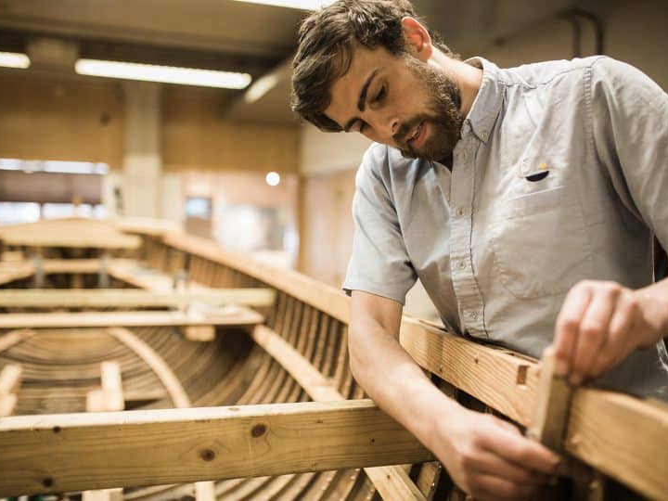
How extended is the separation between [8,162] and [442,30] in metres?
8.49

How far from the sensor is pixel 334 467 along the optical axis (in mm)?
1182

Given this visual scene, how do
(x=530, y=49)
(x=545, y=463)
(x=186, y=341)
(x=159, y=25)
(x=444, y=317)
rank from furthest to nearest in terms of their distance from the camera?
1. (x=159, y=25)
2. (x=530, y=49)
3. (x=186, y=341)
4. (x=444, y=317)
5. (x=545, y=463)

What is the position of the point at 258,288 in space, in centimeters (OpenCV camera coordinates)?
(-53, 26, 380)

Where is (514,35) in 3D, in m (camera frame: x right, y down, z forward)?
(1.76, -2.09, 5.35)

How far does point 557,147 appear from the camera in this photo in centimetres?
107

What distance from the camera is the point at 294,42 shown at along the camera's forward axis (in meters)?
7.48

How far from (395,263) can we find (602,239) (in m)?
0.45

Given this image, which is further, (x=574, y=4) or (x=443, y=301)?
(x=574, y=4)

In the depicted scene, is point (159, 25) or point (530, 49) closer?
point (530, 49)

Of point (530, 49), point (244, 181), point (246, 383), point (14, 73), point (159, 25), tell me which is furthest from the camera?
point (244, 181)

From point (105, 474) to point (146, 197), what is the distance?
369 inches

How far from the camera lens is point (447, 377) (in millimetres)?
1289

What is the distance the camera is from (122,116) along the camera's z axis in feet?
33.0

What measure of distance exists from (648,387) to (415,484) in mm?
624

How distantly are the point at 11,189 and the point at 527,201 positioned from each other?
53.5 ft

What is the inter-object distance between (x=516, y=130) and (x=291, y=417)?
763 mm

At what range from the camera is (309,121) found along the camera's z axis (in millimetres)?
1382

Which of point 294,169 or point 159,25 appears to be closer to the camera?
point 159,25

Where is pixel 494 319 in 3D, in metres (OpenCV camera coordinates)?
(0.34, 0.15, 1.17)

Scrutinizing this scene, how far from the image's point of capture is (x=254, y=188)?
14377 millimetres

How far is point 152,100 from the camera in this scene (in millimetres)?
9923

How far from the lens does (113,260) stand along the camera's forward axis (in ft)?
22.2
